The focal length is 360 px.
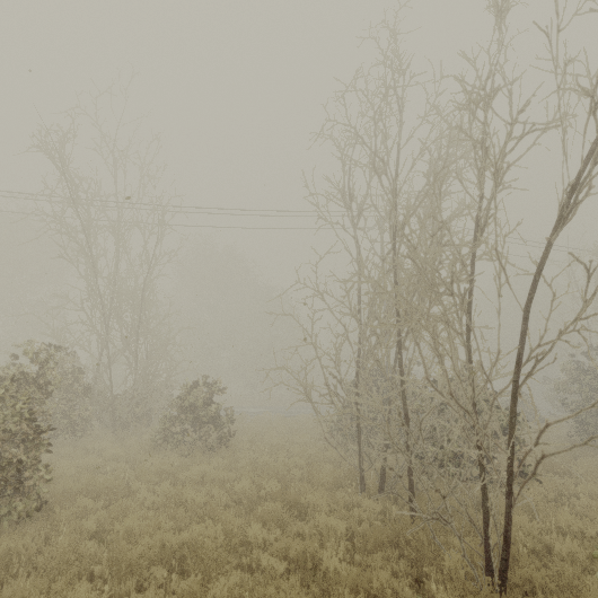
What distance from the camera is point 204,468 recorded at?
10098 millimetres

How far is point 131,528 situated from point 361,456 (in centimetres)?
552

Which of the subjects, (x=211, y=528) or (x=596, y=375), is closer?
(x=211, y=528)

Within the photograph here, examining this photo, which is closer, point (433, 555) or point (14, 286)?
point (433, 555)

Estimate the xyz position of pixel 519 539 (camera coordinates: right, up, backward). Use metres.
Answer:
(3.78, -4.14, -6.83)

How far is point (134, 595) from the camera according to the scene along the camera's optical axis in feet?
15.9

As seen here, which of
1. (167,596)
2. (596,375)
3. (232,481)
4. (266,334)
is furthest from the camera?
(266,334)

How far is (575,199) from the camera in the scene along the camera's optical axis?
14.5 feet

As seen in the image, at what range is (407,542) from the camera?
6437 millimetres

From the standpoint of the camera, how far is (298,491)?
8.75 meters

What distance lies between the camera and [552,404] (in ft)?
95.9

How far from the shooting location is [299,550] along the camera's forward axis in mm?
5995

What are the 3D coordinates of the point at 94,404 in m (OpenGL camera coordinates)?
(-9.34, -4.76, -16.10)

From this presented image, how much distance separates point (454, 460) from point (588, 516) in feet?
8.62

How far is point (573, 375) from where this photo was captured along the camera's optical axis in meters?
17.7

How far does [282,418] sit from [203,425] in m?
8.84

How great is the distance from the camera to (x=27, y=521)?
672 centimetres

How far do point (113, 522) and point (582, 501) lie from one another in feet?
33.8

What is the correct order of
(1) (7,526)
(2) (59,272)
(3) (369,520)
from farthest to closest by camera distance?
(2) (59,272) > (3) (369,520) > (1) (7,526)

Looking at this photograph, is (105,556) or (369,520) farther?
(369,520)

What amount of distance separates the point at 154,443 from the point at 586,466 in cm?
1402

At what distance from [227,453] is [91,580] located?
6.02m
